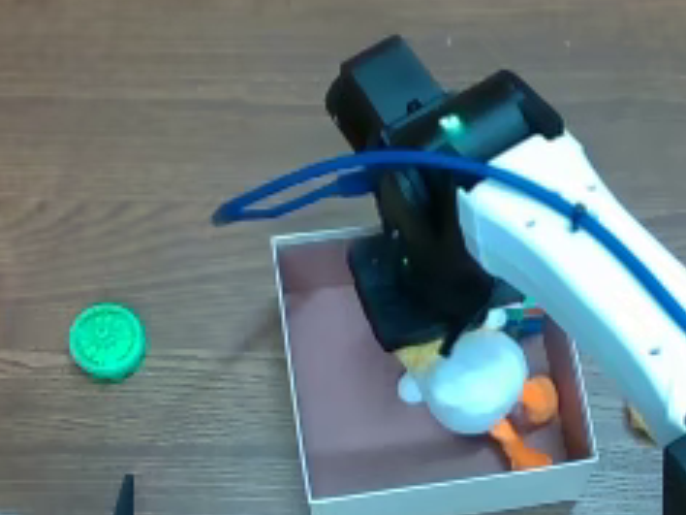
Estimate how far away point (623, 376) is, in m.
0.587
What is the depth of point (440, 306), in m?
0.799
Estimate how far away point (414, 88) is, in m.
0.714
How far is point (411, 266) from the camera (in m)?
0.770
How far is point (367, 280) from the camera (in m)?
0.813
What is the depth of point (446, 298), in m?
0.785
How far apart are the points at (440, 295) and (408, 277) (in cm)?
2.2
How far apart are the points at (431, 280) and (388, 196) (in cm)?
10.3
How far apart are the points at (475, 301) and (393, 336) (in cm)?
5.6
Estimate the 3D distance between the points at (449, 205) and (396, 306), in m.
0.175
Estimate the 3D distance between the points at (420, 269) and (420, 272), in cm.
0.2
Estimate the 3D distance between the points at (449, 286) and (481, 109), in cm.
14.1
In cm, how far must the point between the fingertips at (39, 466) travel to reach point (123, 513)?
6.2
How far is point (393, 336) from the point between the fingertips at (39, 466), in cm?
22.0
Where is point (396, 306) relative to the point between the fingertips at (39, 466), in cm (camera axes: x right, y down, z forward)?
20.0, -9.5, 6.0
